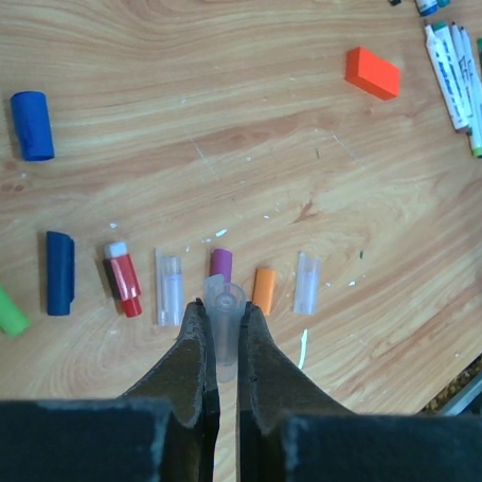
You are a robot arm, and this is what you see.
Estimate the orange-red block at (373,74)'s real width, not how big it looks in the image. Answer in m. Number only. 0.029
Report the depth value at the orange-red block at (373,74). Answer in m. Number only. 0.359
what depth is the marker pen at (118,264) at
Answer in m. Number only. 0.239
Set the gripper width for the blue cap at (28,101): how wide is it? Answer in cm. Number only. 1.5
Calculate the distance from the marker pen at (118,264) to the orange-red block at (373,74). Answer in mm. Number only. 256
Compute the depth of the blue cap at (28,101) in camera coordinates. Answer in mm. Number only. 215
